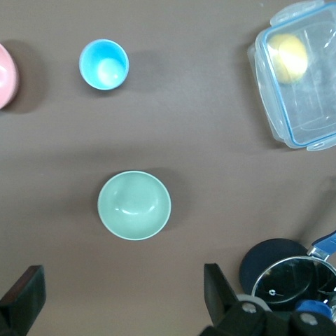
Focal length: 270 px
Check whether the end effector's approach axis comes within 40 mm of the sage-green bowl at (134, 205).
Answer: No
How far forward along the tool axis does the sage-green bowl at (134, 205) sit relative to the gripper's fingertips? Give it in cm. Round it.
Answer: 39
